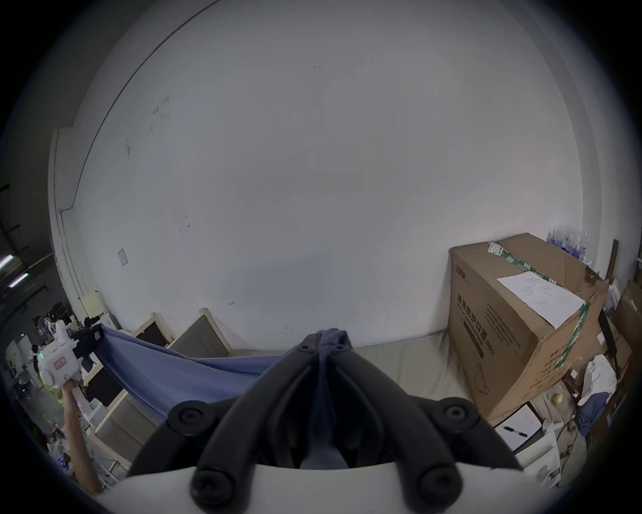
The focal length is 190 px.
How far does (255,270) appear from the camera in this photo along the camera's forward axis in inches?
39.03

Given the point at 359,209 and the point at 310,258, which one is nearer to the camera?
the point at 359,209

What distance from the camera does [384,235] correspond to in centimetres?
80.4

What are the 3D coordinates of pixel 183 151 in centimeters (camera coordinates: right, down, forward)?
(-80.3, -61.7, 81.0)

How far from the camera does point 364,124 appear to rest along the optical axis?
644mm

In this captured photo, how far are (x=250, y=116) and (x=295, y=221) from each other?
22.34 inches

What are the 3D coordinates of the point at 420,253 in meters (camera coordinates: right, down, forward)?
(0.457, -0.018, 0.802)

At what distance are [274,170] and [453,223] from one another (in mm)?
844

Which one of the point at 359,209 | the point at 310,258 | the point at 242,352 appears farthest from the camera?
the point at 242,352

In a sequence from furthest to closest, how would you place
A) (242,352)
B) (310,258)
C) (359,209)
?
(242,352)
(310,258)
(359,209)

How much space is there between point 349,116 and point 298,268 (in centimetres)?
73.7

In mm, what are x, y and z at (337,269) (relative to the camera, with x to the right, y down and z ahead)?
(78, 58, 904)

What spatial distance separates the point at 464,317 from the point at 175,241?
169.3cm

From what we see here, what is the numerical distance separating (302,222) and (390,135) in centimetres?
54.1

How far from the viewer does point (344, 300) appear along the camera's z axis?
3.143 ft

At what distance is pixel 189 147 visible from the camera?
2.611 ft

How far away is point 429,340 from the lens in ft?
2.877

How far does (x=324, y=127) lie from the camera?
2.226 ft

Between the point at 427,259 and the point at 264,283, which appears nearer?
the point at 427,259

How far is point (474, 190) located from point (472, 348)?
68.5cm

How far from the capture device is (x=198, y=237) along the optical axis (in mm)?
991

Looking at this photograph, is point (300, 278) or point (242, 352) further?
point (242, 352)

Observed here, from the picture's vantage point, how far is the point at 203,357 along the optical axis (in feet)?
3.367
